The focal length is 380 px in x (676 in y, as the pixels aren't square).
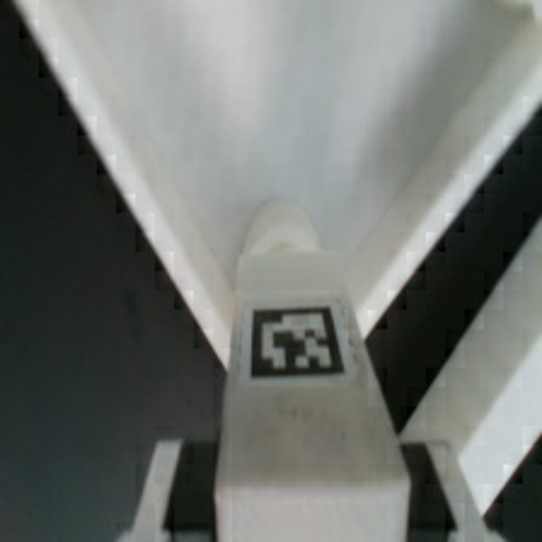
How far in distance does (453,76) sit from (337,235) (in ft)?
0.19

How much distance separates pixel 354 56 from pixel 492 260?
80 millimetres

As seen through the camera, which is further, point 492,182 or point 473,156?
point 492,182

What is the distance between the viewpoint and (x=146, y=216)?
134 millimetres

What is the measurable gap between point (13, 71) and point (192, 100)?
0.07 metres

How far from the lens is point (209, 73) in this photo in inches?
5.85

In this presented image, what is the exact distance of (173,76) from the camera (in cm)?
14.8

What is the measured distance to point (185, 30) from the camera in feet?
0.48

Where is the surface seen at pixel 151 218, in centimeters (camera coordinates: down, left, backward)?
(-0.9, 4.3, -13.4)

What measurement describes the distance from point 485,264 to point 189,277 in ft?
0.41

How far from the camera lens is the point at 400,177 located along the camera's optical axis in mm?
158

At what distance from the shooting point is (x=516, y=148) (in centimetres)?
16.0

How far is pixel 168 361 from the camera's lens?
169 millimetres

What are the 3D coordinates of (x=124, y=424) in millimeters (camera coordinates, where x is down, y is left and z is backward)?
(40, 68, -173)

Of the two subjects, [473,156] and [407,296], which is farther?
[407,296]

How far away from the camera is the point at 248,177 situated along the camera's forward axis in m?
0.16

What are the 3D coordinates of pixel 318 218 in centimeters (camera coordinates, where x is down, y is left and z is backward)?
(-1.1, -1.8, -16.0)

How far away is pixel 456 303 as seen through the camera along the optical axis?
6.71 inches

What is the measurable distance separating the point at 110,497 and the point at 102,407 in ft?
0.09
